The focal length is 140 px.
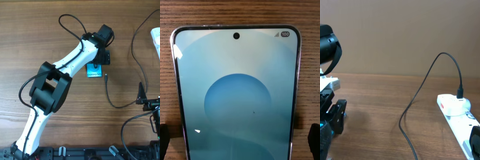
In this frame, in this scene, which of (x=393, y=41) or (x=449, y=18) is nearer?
(x=449, y=18)

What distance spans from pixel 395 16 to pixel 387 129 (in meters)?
0.413

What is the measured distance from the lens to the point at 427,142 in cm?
31.5

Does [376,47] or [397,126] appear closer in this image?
[397,126]

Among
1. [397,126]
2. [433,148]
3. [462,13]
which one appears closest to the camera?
[433,148]

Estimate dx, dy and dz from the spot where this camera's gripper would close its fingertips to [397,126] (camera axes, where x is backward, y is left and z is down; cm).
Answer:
(-26.5, 0.7, 8.1)

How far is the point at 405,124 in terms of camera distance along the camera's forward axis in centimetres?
36.5

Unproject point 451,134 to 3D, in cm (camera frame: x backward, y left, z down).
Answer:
(-33.7, -12.1, 12.7)

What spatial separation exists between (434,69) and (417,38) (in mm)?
152

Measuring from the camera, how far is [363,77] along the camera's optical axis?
0.632m

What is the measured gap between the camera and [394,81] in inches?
23.04

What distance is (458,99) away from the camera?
0.361 meters

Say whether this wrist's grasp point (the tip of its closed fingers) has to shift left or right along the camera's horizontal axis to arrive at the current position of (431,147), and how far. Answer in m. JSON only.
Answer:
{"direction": "right", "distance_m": 0.066}

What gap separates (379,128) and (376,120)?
33 millimetres

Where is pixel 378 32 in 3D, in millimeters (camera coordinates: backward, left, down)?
(-580, 87, -192)

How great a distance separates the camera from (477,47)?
0.569m

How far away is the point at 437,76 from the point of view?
2.085ft

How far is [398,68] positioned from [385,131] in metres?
0.345

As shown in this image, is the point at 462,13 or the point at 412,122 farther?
the point at 462,13

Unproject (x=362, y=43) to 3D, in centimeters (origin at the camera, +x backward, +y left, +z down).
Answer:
(-60.7, 16.0, -15.4)

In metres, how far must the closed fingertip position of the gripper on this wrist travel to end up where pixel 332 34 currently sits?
0.249

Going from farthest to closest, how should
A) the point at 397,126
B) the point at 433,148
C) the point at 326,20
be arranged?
the point at 326,20, the point at 397,126, the point at 433,148

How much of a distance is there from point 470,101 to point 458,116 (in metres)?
0.137

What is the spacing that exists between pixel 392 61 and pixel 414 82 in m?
0.139

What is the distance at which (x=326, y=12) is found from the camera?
56.4 centimetres

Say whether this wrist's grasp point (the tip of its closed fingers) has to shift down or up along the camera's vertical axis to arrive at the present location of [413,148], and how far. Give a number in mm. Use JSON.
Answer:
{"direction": "down", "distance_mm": 107}

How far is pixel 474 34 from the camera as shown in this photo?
21.63 inches
